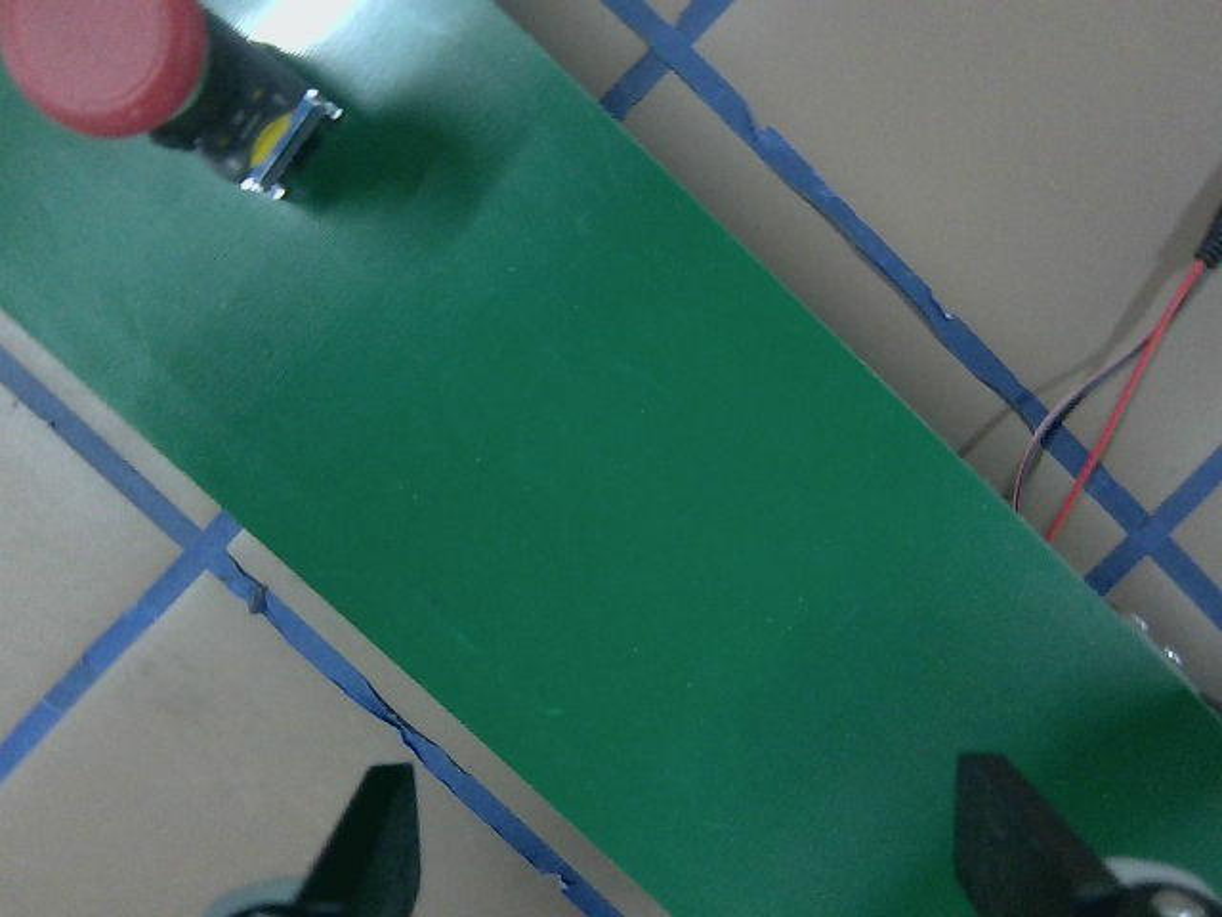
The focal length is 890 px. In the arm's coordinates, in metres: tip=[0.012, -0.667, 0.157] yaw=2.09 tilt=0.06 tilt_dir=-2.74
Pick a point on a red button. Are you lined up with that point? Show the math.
Red button: pixel (111, 67)
Where the gripper would land: (656, 646)
Offset right in the picture ≈ -0.110 m
Offset up in the picture ≈ 0.136 m
Picture right, in the arm's axes = (cos(yaw), sin(yaw)) = (cos(2.09), sin(2.09)) = (-0.496, 0.868)
Picture up, in the arm's axes = (-sin(yaw), cos(yaw)) = (-0.868, -0.496)
Move = offset right * picture right + offset up * picture up = -0.110 * (-0.496, 0.868) + 0.136 * (-0.868, -0.496) = (-0.063, -0.163) m
Goal = tip + move = (0.012, -0.667) + (-0.063, -0.163) = (-0.051, -0.830) m
Length of the move = sqrt((-0.063)^2 + (-0.163)^2) = 0.175 m
Lined up (within 0.02 m)? 0.175 >= 0.02, so no
